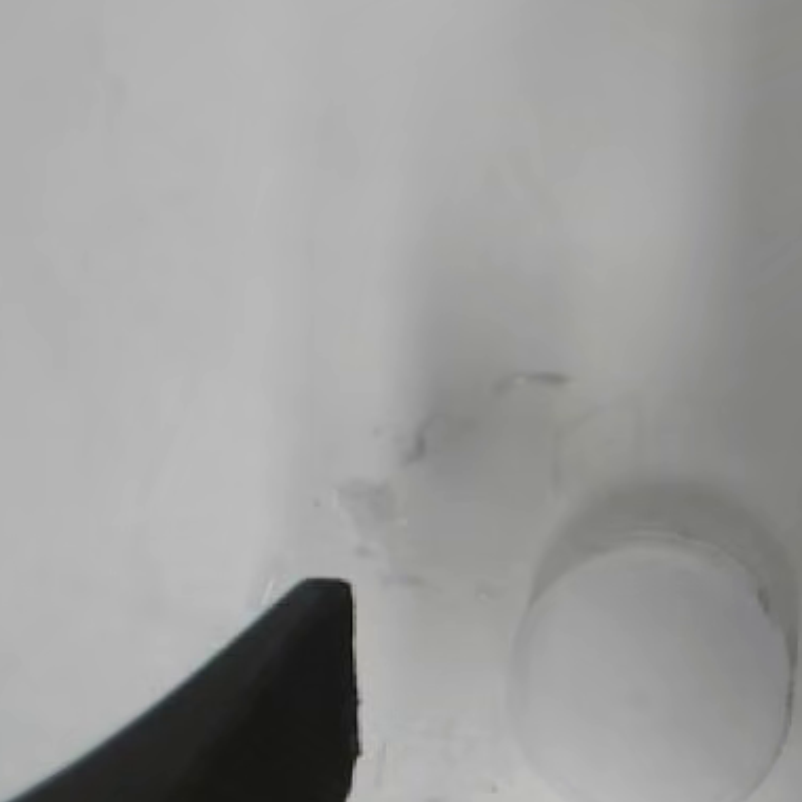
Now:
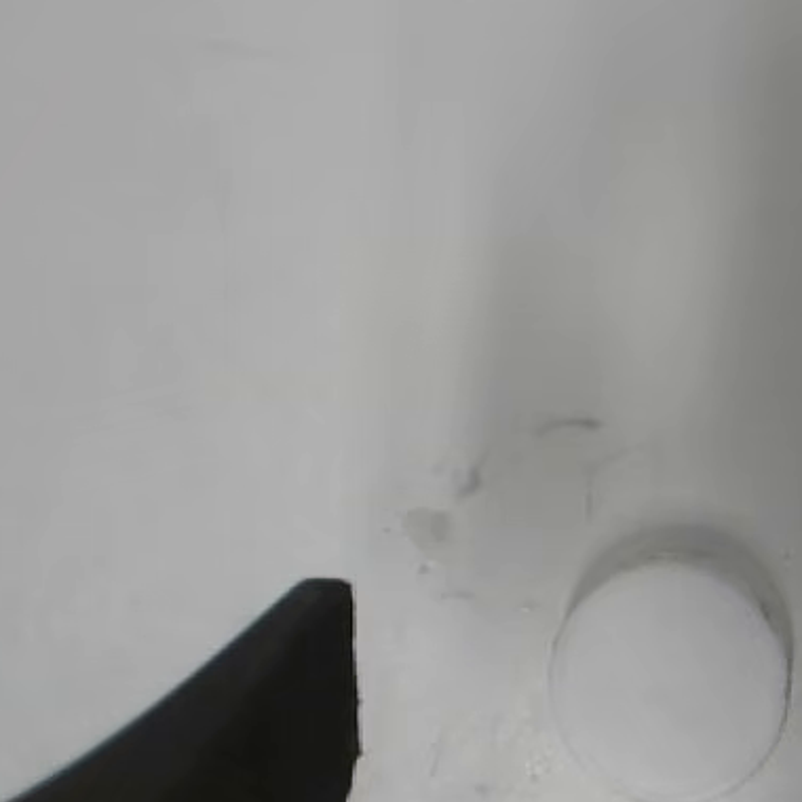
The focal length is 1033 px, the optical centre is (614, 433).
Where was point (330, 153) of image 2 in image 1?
[239, 49]
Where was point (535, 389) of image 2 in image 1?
[490, 337]
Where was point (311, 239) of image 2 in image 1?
[219, 156]
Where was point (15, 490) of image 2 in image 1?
out of view
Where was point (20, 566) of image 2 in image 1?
out of view
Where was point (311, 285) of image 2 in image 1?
[221, 213]
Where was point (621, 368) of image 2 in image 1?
[593, 311]
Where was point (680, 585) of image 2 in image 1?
[664, 570]
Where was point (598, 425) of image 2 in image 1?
[566, 380]
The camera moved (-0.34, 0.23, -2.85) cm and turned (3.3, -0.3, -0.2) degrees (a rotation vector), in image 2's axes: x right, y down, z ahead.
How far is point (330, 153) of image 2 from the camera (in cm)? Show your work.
Match in image 1: (239, 49)
Lens distortion: small
Corrected for the turn = (239, 49) rotated by (-3.3, 0.3, 0.2) degrees = (254, 115)
Shift in x = 254 - 330 = -76 px
Pixels from centre = 254 - 614 = -360 px
Depth = (focal length * move right - pixels from centre * move ahead) / shift = (1033 * (-0.34) - (-360) * (-2.85)) / (-76) = (-351.22 - 1026) / (-76) = -1377.22 / (-76) = 18.1 cm
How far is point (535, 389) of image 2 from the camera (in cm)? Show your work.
Match in image 1: (490, 337)
Lens distortion: small
Corrected for the turn = (490, 337) rotated by (-3.3, 0.3, 0.2) degrees = (496, 396)
Shift in x = 496 - 535 = -39 px
Pixels from centre = 496 - 614 = -118 px
Depth = (focal length * move right - pixels from centre * move ahead) / shift = (1033 * (-0.34) - (-118) * (-2.85)) / (-39) = (-351.22 - 336.3) / (-39) = -687.52 / (-39) = 17.6 cm
